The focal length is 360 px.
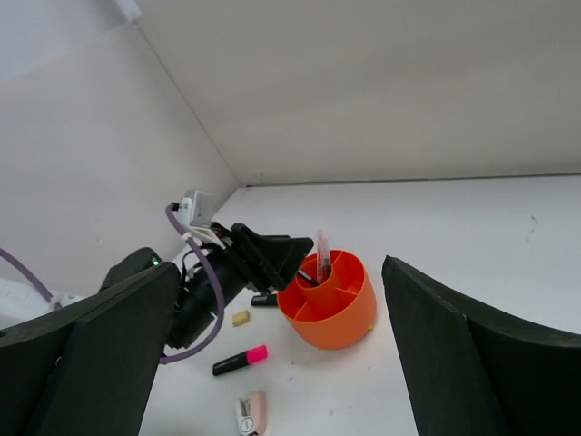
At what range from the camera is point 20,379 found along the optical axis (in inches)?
2.51

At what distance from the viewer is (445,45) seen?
0.629 meters

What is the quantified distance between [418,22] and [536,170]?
0.365 metres

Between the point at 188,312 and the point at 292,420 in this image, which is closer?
the point at 188,312

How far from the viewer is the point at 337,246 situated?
2.511 ft

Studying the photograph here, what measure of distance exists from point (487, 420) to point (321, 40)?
0.783 meters

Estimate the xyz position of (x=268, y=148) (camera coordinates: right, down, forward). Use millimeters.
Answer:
(-69, -208, 1038)

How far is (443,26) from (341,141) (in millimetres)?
338

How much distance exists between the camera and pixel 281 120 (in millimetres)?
940

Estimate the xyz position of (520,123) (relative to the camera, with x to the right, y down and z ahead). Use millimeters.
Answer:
(421, -178, 654)

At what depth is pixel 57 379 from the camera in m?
0.074

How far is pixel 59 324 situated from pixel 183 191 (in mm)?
1035

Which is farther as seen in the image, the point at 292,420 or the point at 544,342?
the point at 292,420

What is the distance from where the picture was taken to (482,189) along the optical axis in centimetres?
71.6

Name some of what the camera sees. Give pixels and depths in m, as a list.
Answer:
- pink-capped marker [241, 361]: 0.617 m

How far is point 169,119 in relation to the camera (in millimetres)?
1037

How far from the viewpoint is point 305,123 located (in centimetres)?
90.9

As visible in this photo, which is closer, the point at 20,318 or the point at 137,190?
the point at 20,318
